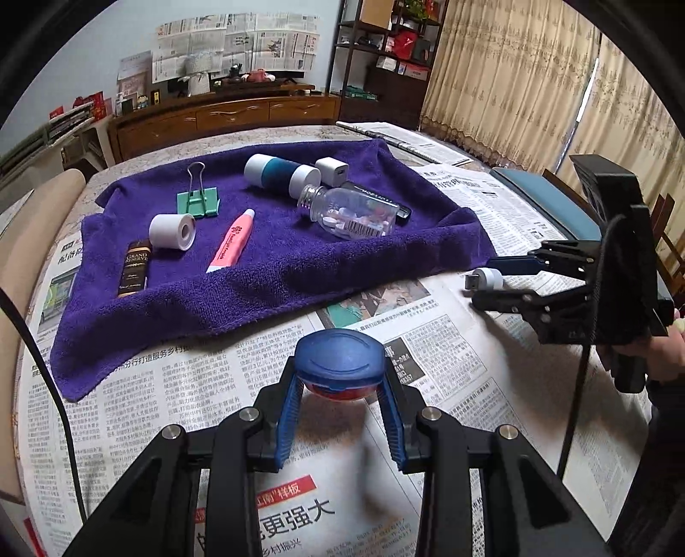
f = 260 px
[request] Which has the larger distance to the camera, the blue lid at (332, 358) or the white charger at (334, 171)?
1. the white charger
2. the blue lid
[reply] 1.
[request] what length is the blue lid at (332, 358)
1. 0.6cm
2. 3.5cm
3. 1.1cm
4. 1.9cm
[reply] 2.
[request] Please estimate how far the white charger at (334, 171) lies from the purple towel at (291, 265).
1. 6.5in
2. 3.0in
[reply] 1.
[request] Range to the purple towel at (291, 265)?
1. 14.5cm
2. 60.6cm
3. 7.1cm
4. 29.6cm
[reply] 1.
